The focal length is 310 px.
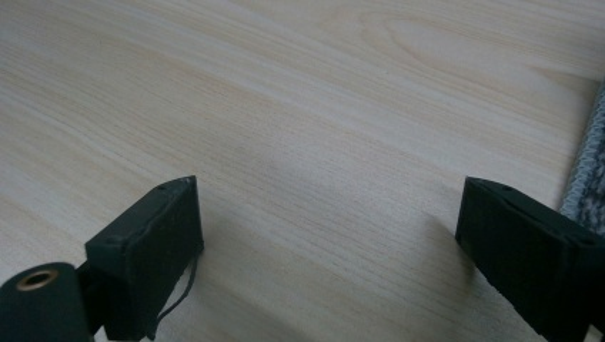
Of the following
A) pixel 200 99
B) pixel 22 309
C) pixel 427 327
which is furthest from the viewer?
pixel 200 99

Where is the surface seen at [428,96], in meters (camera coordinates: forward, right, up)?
(0.133, 0.055, 0.033)

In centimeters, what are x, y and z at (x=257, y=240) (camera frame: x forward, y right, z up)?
(10.3, -1.5, -2.3)

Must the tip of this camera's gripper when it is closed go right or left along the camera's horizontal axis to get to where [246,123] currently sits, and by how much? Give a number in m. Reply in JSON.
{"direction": "left", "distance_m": 0.031}

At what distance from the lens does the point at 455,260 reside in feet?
0.328

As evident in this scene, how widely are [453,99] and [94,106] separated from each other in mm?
152

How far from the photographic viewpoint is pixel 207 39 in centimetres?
15.0

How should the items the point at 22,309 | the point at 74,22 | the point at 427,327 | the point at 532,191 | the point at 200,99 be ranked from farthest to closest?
the point at 74,22, the point at 200,99, the point at 532,191, the point at 427,327, the point at 22,309

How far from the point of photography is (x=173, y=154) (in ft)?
0.389

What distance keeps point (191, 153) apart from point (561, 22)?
0.190 m

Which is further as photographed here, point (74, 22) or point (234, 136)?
point (74, 22)

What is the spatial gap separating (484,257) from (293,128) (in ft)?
0.257

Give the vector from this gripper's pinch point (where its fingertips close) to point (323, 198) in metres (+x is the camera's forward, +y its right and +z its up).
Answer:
(-0.002, -0.001, -0.001)

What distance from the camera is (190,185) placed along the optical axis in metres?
0.083

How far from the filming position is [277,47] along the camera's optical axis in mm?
147

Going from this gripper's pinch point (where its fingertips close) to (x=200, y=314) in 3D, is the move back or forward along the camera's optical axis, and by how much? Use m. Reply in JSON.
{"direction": "back", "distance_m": 0.020}

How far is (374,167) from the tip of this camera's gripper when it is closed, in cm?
2.1

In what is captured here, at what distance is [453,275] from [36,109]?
17.3 cm

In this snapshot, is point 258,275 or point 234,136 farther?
point 234,136

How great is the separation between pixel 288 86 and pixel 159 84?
57mm

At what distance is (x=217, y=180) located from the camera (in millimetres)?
114

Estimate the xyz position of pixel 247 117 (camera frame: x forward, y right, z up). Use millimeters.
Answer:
(127, -22, 22)

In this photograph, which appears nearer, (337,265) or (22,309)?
(22,309)

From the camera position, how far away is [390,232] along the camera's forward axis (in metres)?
0.104

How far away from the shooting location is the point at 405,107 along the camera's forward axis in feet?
0.426

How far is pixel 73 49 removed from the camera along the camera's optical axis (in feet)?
0.478

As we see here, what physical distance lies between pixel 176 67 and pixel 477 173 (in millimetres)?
134
